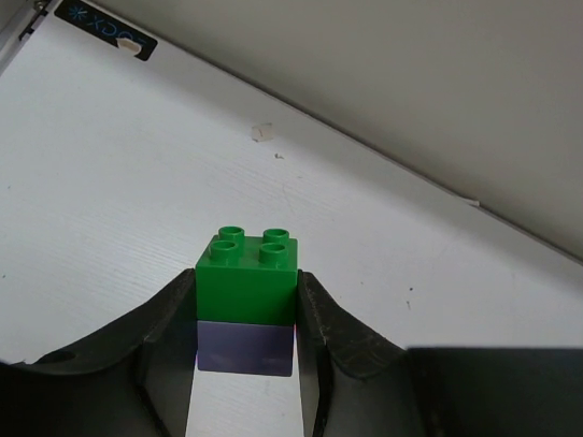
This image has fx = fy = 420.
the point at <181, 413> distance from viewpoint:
110 mm
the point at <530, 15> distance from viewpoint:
364 mm
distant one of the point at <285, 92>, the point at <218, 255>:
The point at <285, 92>
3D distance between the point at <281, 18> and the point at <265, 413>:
399 mm
